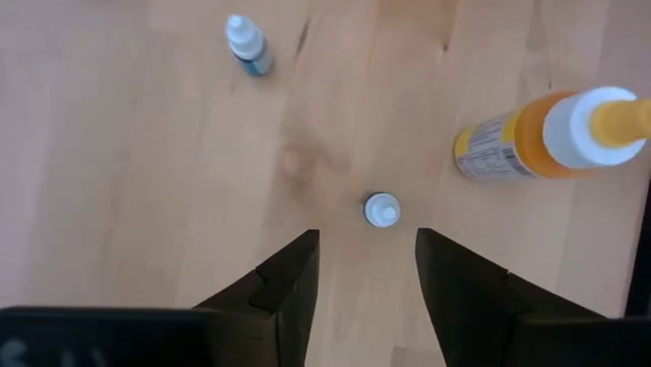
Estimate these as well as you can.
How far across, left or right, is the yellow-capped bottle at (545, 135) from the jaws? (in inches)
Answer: 3 inches right to line up with the yellow-capped bottle at (545, 135).
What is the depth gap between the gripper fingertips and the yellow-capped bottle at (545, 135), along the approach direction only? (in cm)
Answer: About 3 centimetres along the axis.
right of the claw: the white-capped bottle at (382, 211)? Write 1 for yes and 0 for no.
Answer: 1
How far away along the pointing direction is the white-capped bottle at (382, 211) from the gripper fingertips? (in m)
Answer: Approximately 0.06 metres.
